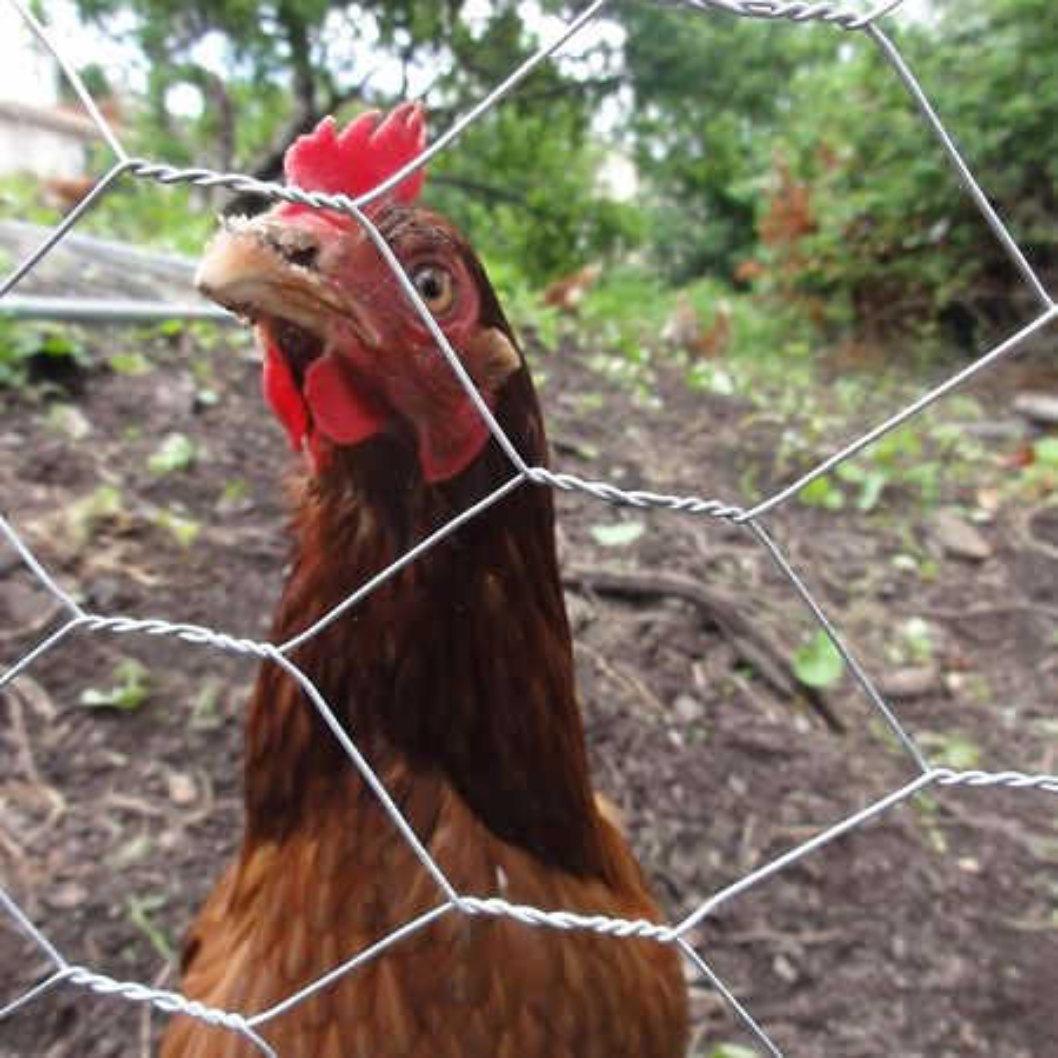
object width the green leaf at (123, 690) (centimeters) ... 3
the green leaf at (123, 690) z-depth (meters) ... 0.87
